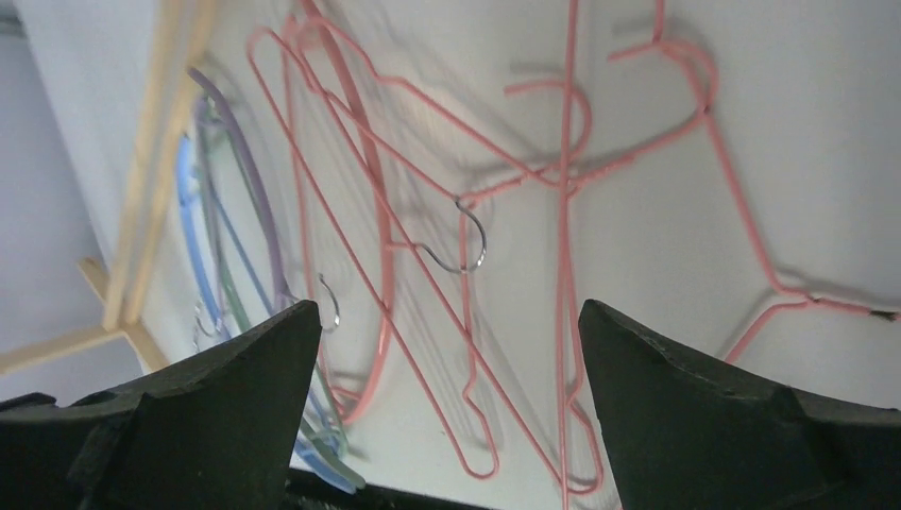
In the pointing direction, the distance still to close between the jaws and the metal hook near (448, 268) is 13 centimeters.
